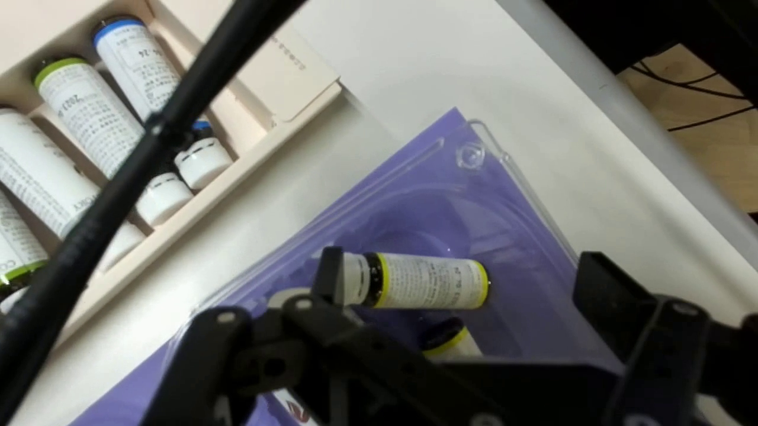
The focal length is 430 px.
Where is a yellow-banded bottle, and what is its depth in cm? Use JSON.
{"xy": [432, 281], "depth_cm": 18.9}
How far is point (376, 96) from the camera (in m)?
0.23
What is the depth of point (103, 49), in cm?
18.5
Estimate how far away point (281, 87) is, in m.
0.19
